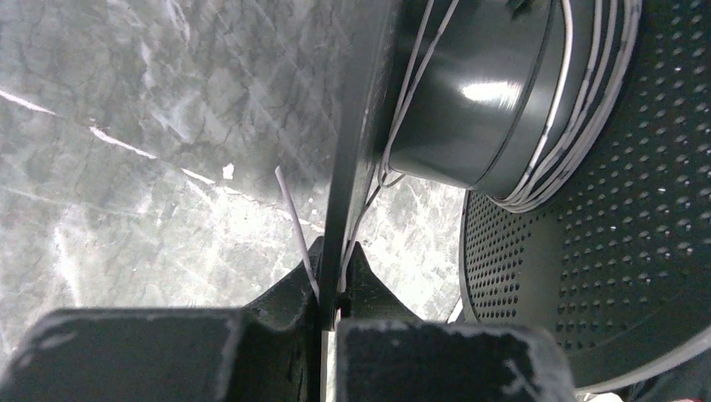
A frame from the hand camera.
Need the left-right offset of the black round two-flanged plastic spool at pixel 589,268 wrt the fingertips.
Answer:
right: 68 mm
